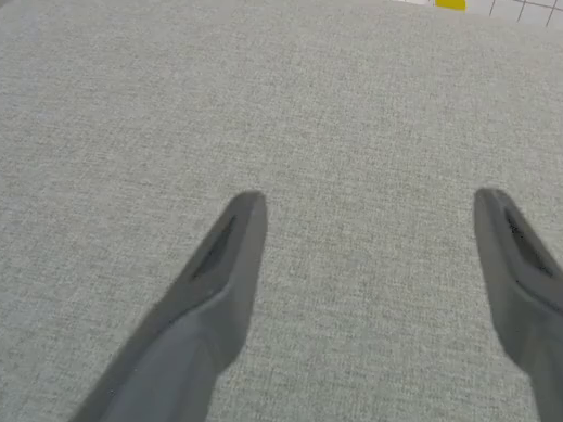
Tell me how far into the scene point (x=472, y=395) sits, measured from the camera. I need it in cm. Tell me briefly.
Point (x=472, y=395) sits about 17.3 centimetres away.
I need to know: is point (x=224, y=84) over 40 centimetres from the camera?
No
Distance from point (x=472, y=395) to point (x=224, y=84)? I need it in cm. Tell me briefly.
roughly 19.7 centimetres
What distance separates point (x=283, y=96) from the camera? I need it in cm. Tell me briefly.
27.9 centimetres.
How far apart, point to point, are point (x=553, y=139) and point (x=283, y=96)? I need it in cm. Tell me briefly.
Somewhere around 14.5 centimetres.
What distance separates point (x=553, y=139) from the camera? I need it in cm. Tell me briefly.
26.0 centimetres or so.
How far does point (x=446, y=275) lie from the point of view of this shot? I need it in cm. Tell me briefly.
About 20.2 centimetres from the camera.
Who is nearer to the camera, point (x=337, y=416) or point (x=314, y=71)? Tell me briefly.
Point (x=337, y=416) sits closer.
